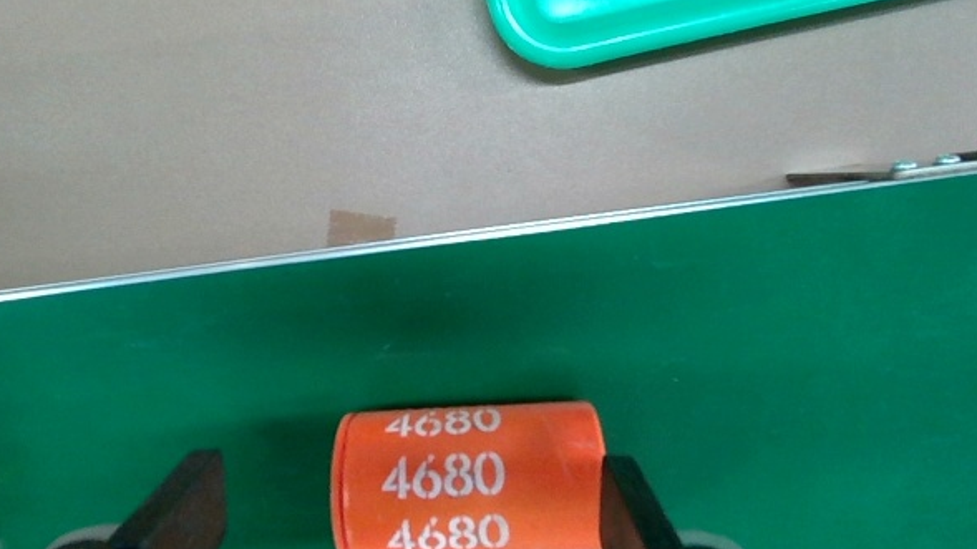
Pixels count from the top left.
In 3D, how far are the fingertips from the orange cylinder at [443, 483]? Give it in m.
Approximately 0.02 meters.
